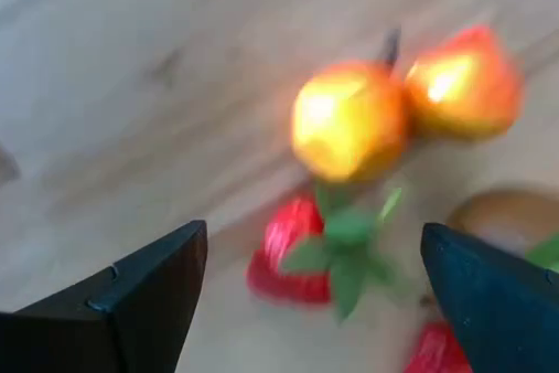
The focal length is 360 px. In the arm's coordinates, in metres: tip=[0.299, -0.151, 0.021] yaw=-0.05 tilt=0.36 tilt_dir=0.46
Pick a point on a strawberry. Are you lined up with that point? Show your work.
Strawberry: at (298, 258)
Spot straight below the gripper: (312, 239)
Offset right in the picture: about -0.010 m
Offset up in the picture: about 0.000 m
Picture right, in the arm's axes = (cos(yaw), sin(yaw)) = (cos(-0.05), sin(-0.05)) = (0.999, -0.050)
Picture up, in the arm's axes = (-sin(yaw), cos(yaw)) = (0.050, 0.999)
Move = offset right * picture right + offset up * picture up = -0.010 * (0.999, -0.050) + 0.000 * (0.050, 0.999) = (-0.010, 0.001) m
New position = tip + move = (0.299, -0.151) + (-0.010, 0.001) = (0.289, -0.150) m
Distance to move = sqrt((-0.010)^2 + 0.001^2) = 0.010 m
Lined up (within 0.02 m)? 0.010 < 0.02, so yes
